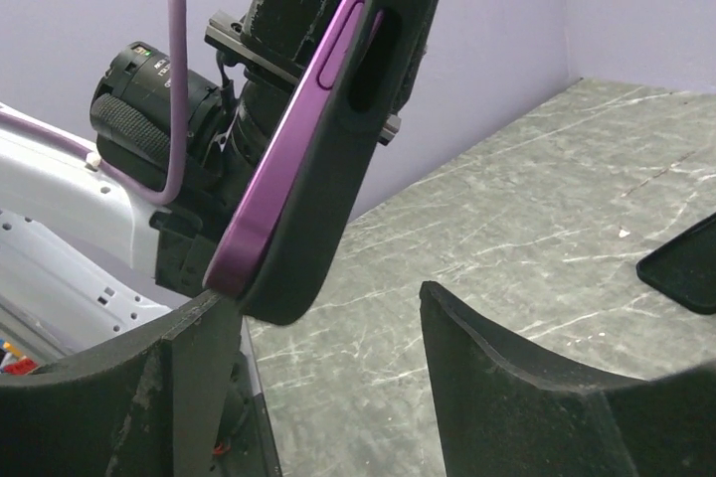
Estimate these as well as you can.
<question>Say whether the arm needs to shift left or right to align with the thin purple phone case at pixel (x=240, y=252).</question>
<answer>left</answer>
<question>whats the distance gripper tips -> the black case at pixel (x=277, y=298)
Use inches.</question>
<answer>2.9</answer>
